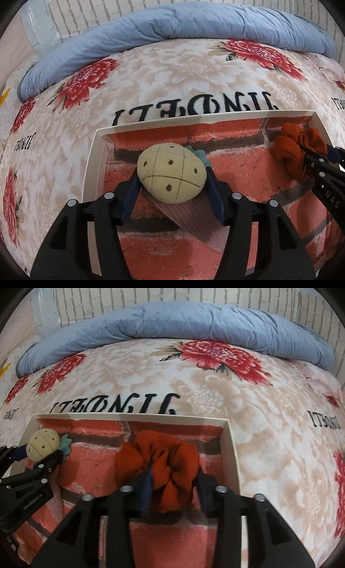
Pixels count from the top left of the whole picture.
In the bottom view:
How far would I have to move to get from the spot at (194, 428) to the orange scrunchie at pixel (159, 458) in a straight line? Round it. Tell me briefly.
About 6 cm, straight-line.

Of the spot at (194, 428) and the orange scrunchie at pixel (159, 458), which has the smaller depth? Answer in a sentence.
That's the orange scrunchie at pixel (159, 458).

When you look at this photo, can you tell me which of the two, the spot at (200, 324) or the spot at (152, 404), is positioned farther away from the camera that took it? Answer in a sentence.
The spot at (200, 324), it's more distant.

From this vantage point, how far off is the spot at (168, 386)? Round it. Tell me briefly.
Roughly 22 cm.

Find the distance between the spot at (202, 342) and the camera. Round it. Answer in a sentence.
That's 37 cm.

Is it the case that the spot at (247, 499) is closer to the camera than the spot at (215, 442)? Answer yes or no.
Yes.

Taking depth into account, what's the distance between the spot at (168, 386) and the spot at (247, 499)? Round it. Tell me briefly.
About 20 cm.

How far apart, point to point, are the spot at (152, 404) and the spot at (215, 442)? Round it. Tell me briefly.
10 cm or so.

